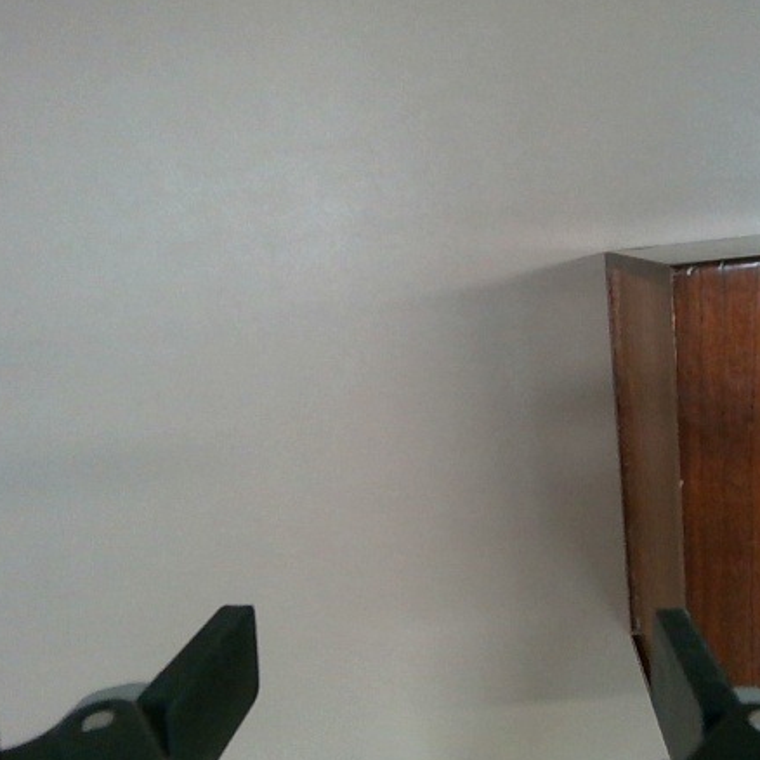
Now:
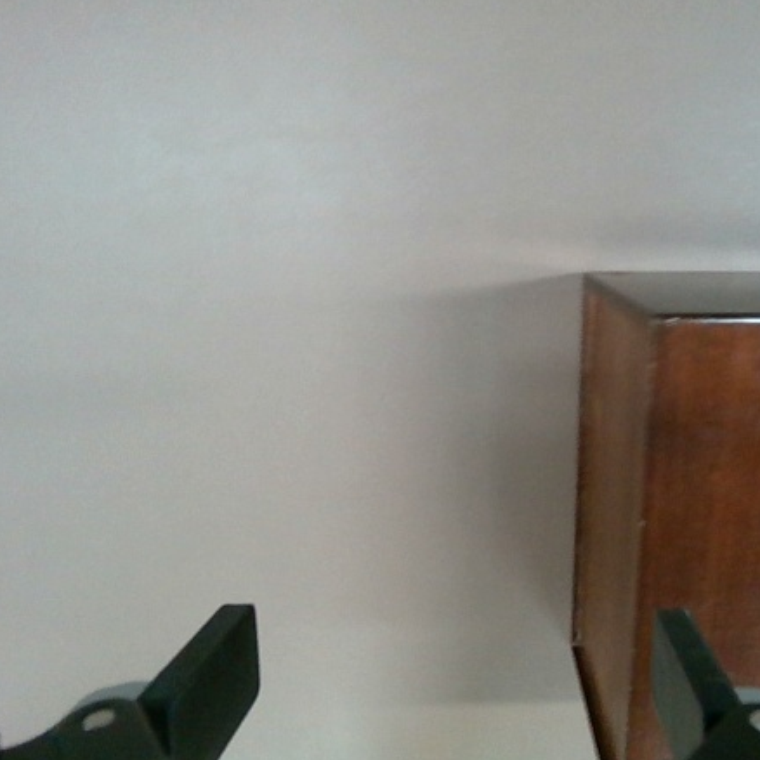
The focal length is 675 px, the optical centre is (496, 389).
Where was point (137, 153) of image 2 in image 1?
[165, 183]
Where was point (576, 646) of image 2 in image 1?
[637, 635]
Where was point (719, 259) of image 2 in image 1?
[741, 224]
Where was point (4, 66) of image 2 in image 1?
[40, 117]
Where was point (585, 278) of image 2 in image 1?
[607, 255]
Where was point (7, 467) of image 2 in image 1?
[69, 497]
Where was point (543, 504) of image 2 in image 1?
[588, 491]
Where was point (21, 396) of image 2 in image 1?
[76, 427]
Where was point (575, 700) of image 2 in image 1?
[641, 691]
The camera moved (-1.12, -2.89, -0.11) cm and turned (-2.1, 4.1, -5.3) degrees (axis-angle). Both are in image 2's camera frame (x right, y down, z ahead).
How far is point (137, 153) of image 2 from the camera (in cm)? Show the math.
Match in image 1: (165, 183)
Lens distortion: small
With the camera's turn undone = (165, 183) rotated by (2.1, -4.1, 5.3) degrees = (121, 113)
Parallax in y = 113 - 153 = -40 px
Pixels from centre = 113 - 389 = -276 px
Depth = (focal length × move down - pixels from centre × move ahead) / parallax = (675 × (-2.89) - (-276) × (-0.11)) / (-40) = (-1950.75 - 30.36) / (-40) = -1981.11 / (-40) = 49.5 cm
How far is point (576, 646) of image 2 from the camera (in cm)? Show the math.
Match in image 1: (637, 635)
Lens distortion: small
With the camera's turn undone = (637, 635) rotated by (2.1, -4.1, 5.3) degrees = (564, 614)
Parallax in y = 614 - 646 = -32 px
Pixels from centre = 614 - 389 = 225 px
Depth = (focal length × move down - pixels from centre × move ahead) / parallax = (675 × (-2.89) - 225 × (-0.11)) / (-32) = (-1950.75 - (-24.75)) / (-32) = -1926 / (-32) = 60.2 cm
